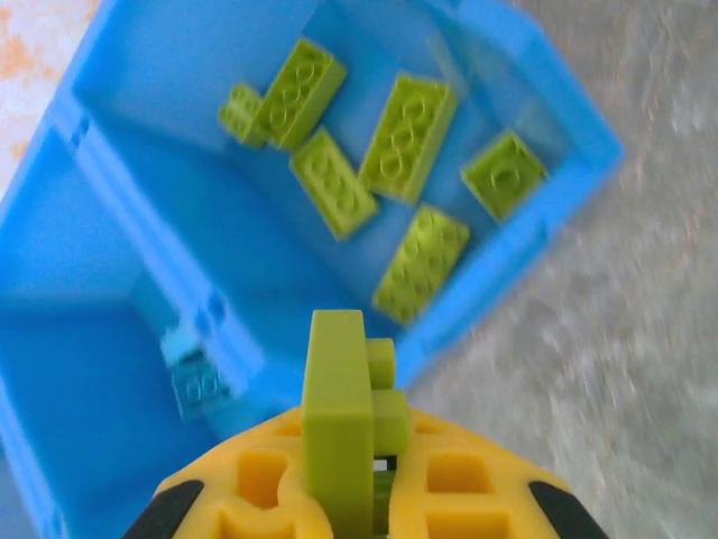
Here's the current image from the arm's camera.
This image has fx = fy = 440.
**Along whichever side is longest, how long is the lime green lego near (417, 117)? No need to be exact. Tell me briefly.**
A ruler laid along the lime green lego near (417, 117) would read about 65 mm.

**The lime green lego near (417, 117) width? No need to be exact. Tell me briefly.**
The width across the lime green lego near (417, 117) works out to 36 mm.

